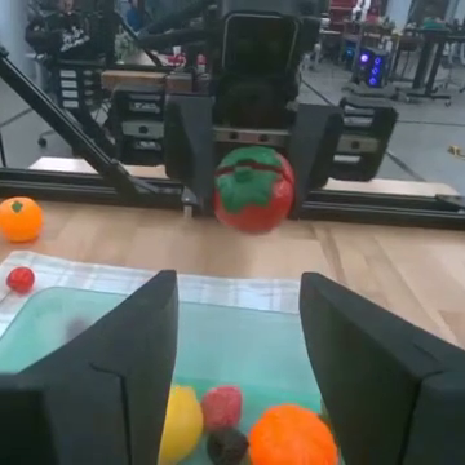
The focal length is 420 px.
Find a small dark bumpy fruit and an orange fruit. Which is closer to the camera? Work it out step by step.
Small dark bumpy fruit: pixel (226, 439), depth: about 25.5 cm
Orange fruit: pixel (20, 217), depth: about 48.0 cm
Depths: 25.5 < 48.0
Answer: small dark bumpy fruit
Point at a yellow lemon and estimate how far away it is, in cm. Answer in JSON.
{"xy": [184, 415], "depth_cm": 25.1}
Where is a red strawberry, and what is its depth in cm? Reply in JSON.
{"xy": [224, 398], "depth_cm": 28.2}
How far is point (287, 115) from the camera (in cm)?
27.8
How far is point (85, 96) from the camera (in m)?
1.90
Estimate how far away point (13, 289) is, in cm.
40.6
